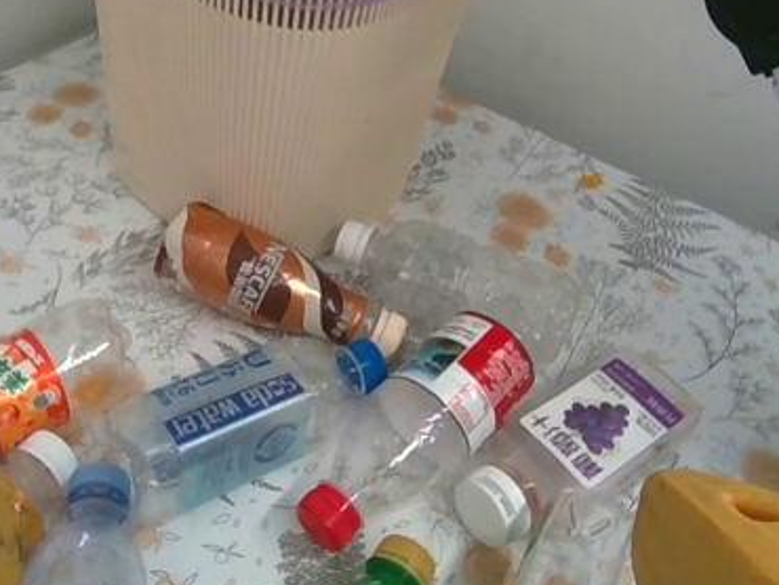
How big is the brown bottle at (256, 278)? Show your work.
Actual span: about 16.1 cm
Edges: (164, 232), (393, 347)
Span in the image = sqrt((393 - 164)^2 + (347 - 232)^2) = 256 px
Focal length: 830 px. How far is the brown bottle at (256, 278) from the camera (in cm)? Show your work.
Depth = focal length * actual span / span in the image = 830 * 16.1 / 256 = 52.2 cm
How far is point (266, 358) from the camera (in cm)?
46.0
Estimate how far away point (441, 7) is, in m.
0.51
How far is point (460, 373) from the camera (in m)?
0.45
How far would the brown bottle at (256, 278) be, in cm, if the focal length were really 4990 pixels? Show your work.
Depth = focal length * actual span / span in the image = 4990 * 16.1 / 256 = 313.8 cm
